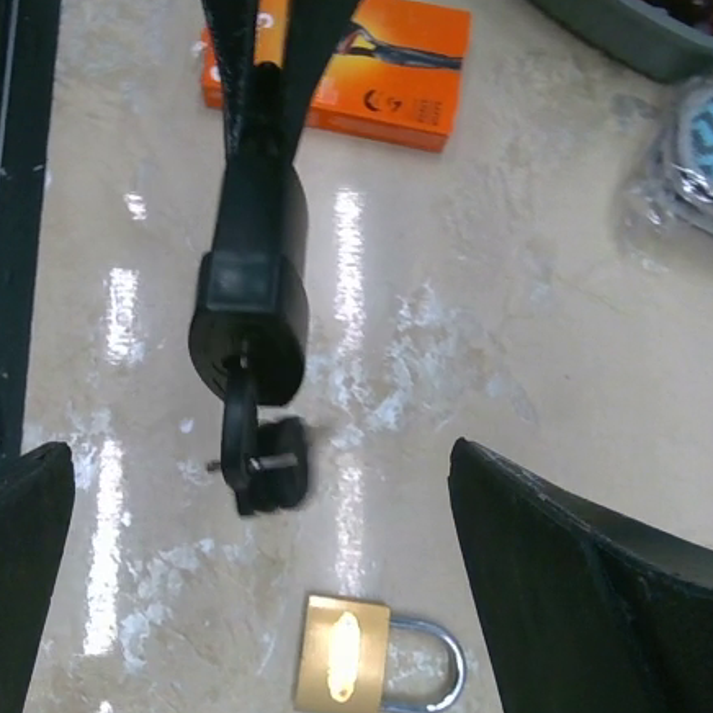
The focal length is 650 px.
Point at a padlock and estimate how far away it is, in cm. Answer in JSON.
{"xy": [345, 630], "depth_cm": 38.4}
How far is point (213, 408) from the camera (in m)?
0.423
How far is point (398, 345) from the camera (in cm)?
43.1
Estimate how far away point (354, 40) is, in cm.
44.8
